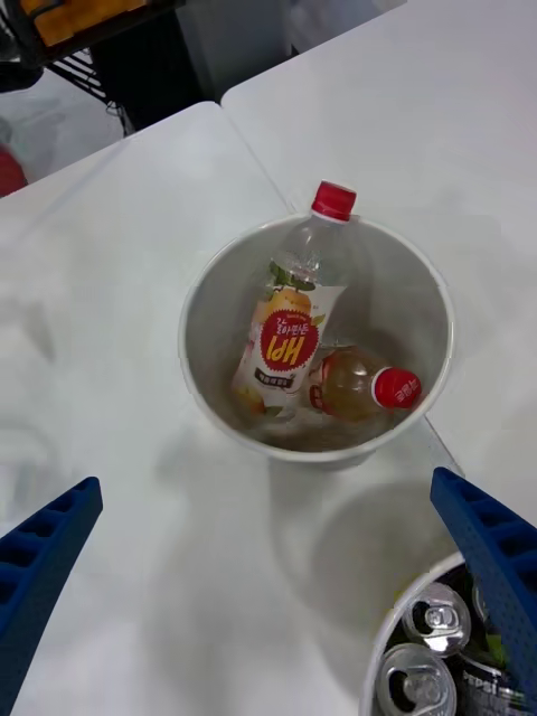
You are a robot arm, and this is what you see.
Relative to the camera, the gray bin at pixel (x=214, y=336) sits at a depth of 41.2cm.
Relative to the camera, point (x=274, y=257) sits at a depth of 37.4cm.
The depth of point (x=410, y=576) is 44.8cm.
Along the camera's viewing axis, point (x=351, y=309) is 44.7cm out.
Between point (x=411, y=327) and point (x=220, y=526), the one closer to the camera is point (x=411, y=327).
